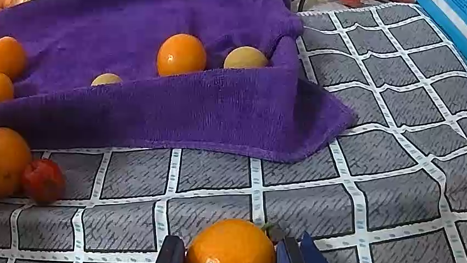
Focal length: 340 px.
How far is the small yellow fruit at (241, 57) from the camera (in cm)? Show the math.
Actual size ≈ 2.4 cm
Edges: (226, 57), (266, 57)
Size in pixels = 266 - 226 = 40 px
Distance from the camera = focal length × actual size / size in pixels = 340 × 2.4 / 40 = 20.4 cm
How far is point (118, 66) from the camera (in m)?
0.243
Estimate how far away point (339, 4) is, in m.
0.302
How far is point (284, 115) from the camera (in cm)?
16.5
